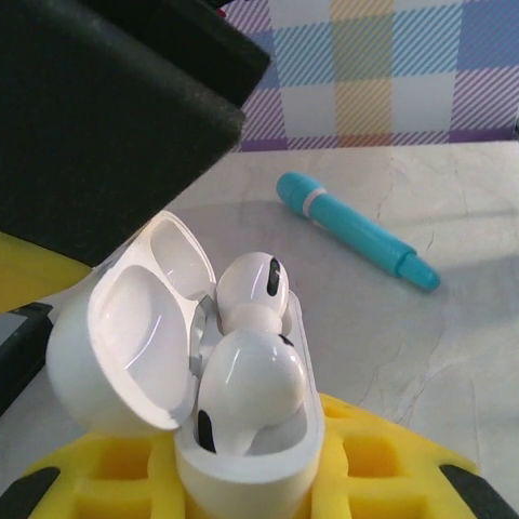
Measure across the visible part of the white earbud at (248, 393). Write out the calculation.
Actual size: about 1.4 cm
Endpoints: (200, 384), (300, 404)
Size in the image = sqrt((300 - 200)^2 + (404 - 384)^2) = 102 px
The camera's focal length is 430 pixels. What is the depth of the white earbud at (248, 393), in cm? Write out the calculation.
Distance from the camera = focal length * actual size / size in the image = 430 * 1.4 / 102 = 5.9 cm
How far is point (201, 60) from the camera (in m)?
0.067
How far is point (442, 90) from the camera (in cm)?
62.7
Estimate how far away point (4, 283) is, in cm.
6.9
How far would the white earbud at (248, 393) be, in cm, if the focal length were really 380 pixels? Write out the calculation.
Distance from the camera = focal length * actual size / size in the image = 380 * 1.4 / 102 = 5.2 cm
